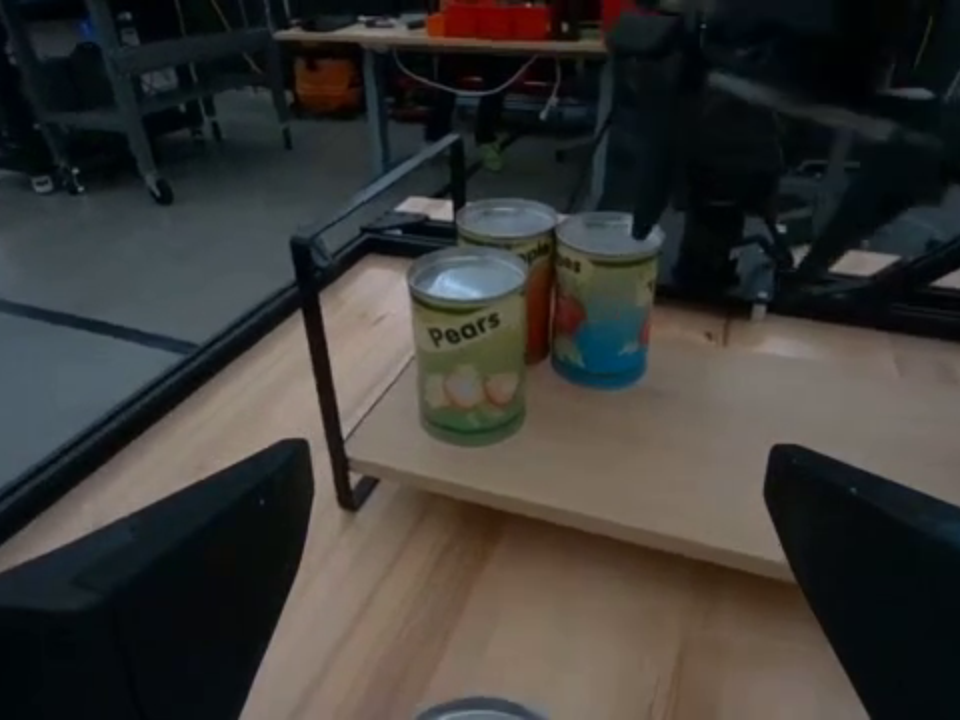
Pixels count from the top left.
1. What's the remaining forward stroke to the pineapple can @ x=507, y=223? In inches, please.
It's 12.8 in.
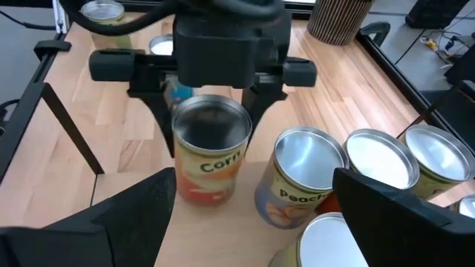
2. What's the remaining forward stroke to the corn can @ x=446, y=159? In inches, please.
It's 4.6 in.
